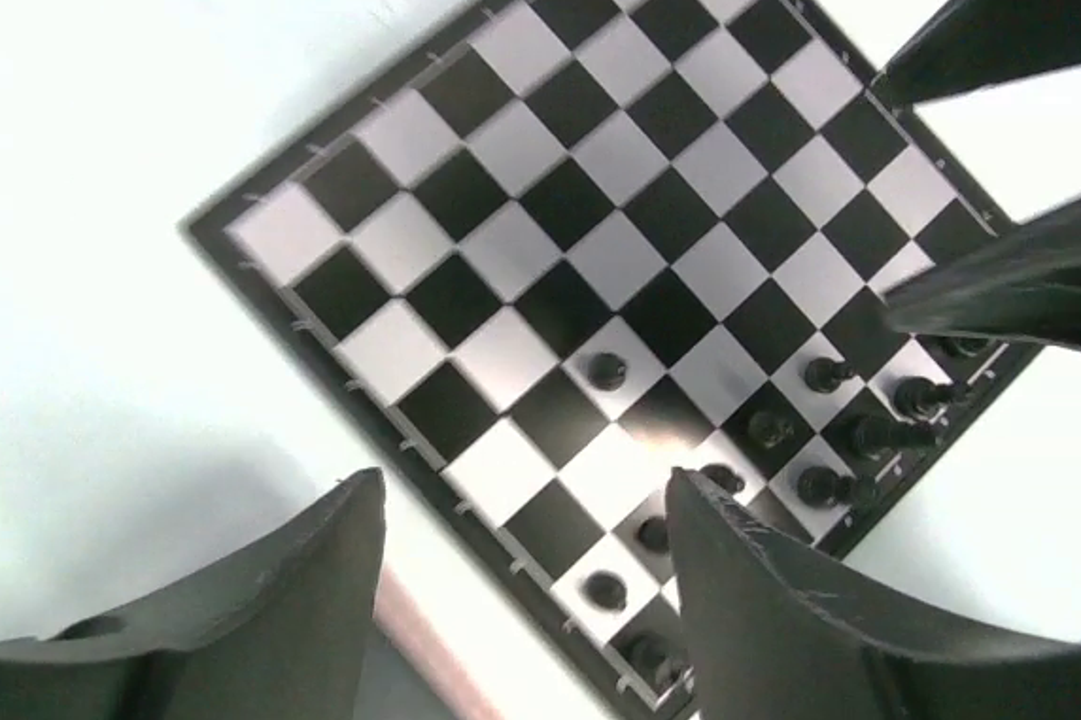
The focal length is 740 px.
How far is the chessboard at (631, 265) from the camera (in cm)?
30.9
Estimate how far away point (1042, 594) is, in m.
0.33
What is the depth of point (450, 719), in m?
0.29
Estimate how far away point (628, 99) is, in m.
0.31
